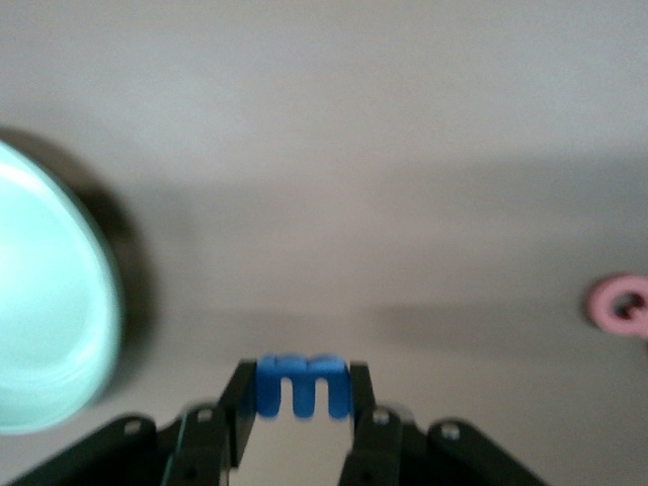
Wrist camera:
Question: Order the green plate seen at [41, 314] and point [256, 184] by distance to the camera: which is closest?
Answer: Point [256, 184]

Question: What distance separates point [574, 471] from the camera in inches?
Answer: 9.5 in

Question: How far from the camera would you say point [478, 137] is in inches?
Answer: 7.9 in

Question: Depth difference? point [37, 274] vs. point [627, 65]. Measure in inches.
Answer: 2.6 in

